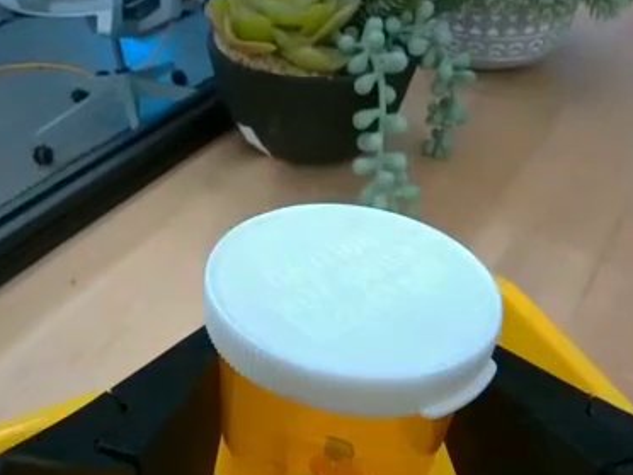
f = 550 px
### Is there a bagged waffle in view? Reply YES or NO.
NO

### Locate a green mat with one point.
Not in view

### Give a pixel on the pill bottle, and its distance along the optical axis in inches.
(351, 324), 3 inches

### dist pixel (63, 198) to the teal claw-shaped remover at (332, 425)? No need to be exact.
Can't see any teal claw-shaped remover

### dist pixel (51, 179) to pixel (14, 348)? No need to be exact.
3 inches

